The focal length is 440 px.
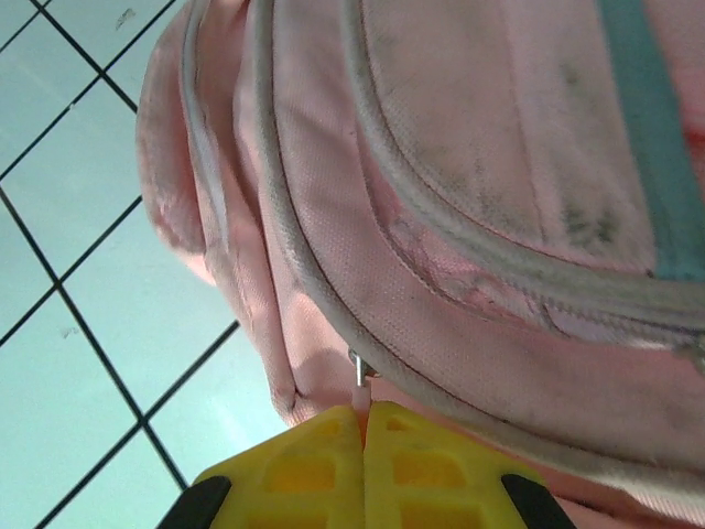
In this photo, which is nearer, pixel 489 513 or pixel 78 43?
pixel 489 513

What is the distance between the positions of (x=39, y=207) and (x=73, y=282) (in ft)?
0.205

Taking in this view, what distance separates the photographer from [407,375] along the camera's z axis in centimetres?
9.2

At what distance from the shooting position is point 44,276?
9.81 inches

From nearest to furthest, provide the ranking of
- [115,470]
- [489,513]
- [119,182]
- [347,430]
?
[489,513] < [347,430] < [115,470] < [119,182]

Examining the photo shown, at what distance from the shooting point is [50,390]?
227mm

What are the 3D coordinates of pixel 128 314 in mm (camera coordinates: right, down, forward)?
(-117, 24, 226)

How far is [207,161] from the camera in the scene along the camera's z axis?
14.1 cm

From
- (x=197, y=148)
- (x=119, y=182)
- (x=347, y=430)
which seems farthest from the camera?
(x=119, y=182)

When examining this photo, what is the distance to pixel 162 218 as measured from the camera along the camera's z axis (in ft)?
0.496

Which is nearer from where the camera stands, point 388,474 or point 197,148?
point 388,474

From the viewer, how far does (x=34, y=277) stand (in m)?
0.251

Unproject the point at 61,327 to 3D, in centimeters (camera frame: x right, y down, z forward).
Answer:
(-15.9, 3.2, 23.6)

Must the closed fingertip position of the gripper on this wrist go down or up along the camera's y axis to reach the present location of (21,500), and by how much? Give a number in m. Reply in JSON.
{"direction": "down", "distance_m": 0.080}

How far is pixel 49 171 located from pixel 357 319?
269 millimetres

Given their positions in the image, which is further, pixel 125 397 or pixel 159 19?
pixel 159 19

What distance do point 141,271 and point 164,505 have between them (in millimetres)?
115

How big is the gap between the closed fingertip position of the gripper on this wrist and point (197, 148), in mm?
105

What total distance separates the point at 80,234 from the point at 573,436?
0.869 feet

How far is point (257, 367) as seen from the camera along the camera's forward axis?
0.198m

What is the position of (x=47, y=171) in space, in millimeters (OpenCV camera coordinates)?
(-192, -62, 271)

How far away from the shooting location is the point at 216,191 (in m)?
0.138

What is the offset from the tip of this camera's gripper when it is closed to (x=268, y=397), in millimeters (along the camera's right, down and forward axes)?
(-39, 23, 100)

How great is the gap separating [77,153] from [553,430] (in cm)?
29.7

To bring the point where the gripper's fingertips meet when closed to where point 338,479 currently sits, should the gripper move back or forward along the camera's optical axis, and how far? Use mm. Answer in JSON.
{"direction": "back", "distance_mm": 31}

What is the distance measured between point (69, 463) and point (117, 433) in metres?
0.030

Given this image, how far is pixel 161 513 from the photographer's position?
19.3 cm
